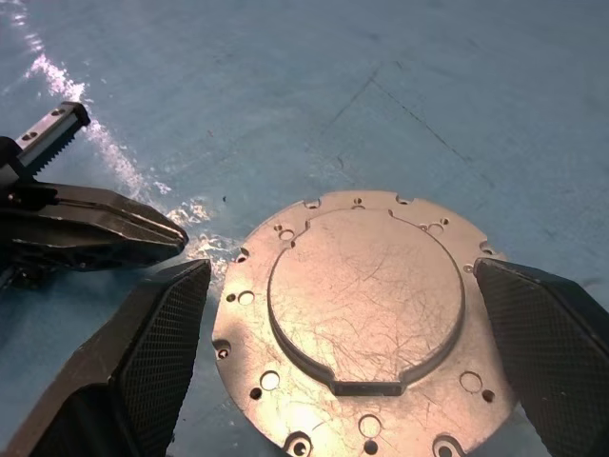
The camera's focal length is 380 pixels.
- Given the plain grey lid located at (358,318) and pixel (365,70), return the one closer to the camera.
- The plain grey lid located at (358,318).
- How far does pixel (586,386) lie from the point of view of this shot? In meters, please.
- 0.064 meters.
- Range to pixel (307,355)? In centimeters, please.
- 9.0 centimeters.
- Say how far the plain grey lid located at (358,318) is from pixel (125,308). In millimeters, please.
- 54 millimeters.
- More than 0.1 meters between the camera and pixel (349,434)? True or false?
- False.
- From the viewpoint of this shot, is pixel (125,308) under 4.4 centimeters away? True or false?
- False.
